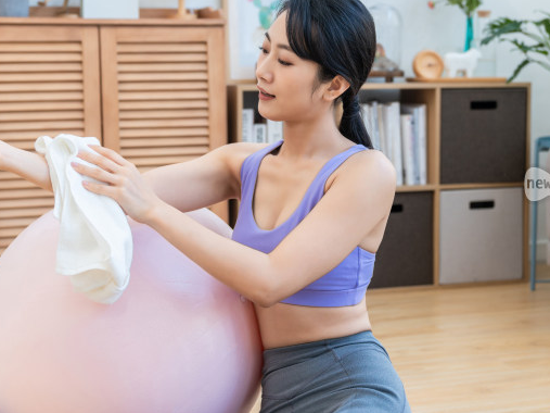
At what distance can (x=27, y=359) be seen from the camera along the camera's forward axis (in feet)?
5.04

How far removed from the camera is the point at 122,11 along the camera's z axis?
327 cm

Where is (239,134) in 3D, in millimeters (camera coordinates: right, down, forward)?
(-134, -272, 3443)

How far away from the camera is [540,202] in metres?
4.06

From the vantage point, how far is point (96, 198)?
141 centimetres

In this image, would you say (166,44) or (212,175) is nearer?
(212,175)

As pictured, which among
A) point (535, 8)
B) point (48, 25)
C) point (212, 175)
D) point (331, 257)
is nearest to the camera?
point (331, 257)

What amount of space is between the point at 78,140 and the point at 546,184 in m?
2.48

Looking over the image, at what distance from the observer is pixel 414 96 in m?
3.76

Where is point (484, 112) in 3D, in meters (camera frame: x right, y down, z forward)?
(0.84, -0.38, 3.62)

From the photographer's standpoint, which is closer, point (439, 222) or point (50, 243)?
point (50, 243)

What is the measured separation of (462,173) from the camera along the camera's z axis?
12.0 ft

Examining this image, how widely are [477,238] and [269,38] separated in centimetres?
234

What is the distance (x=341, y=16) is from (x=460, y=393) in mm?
1254

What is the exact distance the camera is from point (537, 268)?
397 centimetres

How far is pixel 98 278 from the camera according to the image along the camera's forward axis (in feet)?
4.73

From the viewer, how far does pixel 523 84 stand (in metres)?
3.61

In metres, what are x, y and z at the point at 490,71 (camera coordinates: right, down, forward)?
(0.90, -0.57, 3.77)

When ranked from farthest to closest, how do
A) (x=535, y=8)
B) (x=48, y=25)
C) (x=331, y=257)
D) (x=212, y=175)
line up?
(x=535, y=8)
(x=48, y=25)
(x=212, y=175)
(x=331, y=257)

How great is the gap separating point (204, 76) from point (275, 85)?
1.84 m

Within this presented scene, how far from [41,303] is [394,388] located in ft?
1.98

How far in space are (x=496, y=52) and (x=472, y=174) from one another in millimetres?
612
